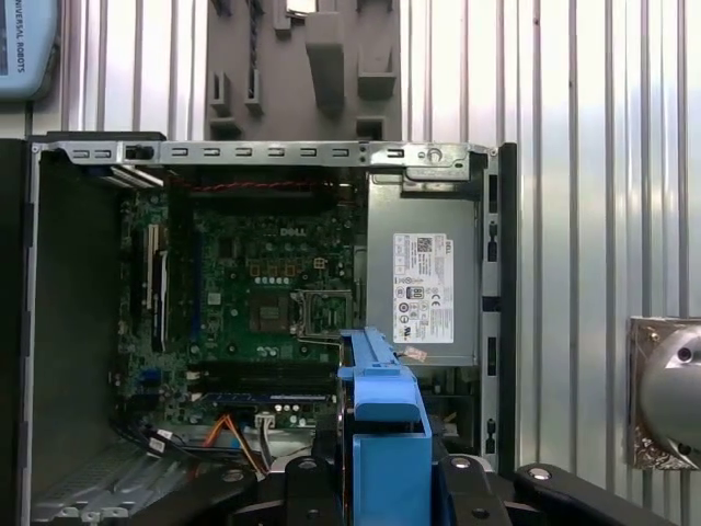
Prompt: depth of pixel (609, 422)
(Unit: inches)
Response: 18.3

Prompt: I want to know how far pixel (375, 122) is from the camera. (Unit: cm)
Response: 42.8

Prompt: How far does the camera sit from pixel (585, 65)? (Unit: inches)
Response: 18.7

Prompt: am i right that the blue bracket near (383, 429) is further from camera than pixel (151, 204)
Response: Nope.

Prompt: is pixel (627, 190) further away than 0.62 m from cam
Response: Nope.

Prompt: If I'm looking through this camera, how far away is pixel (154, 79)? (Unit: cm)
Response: 47.5

